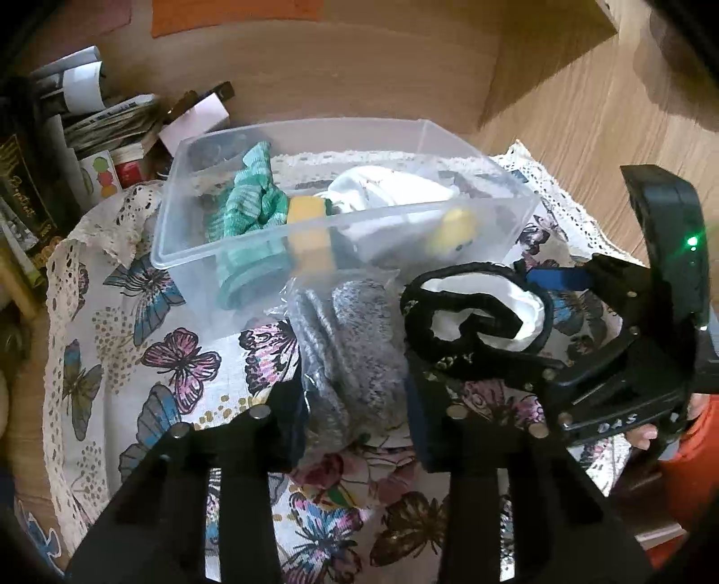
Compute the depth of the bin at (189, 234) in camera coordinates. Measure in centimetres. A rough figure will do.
Around 14 cm

